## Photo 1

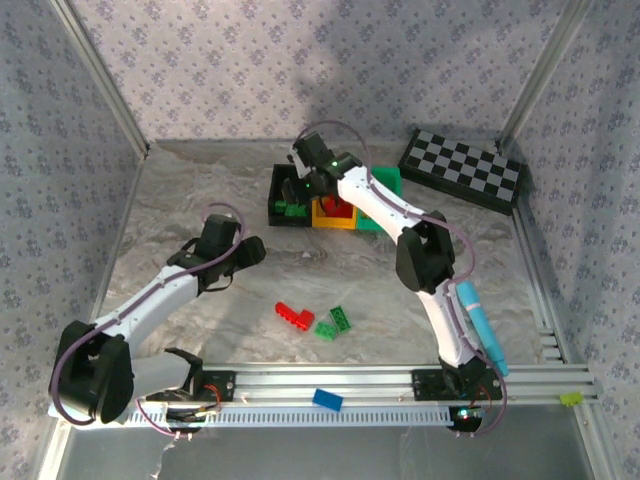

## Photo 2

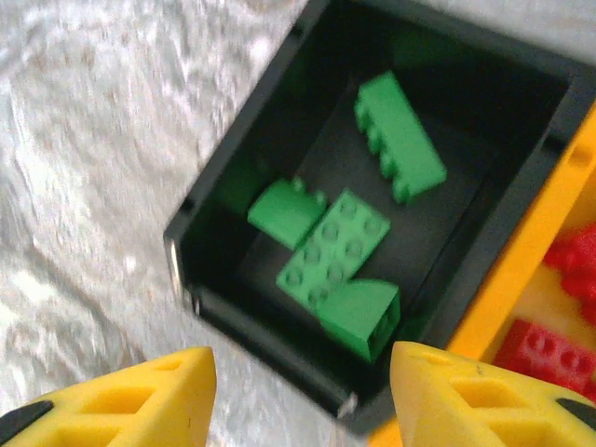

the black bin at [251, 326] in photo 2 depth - 7 in
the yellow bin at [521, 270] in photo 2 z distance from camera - 5 in
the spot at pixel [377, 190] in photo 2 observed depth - 9 in
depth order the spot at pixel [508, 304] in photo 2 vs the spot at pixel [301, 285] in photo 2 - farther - the spot at pixel [301, 285] in photo 2
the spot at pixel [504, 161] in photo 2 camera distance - 7 in
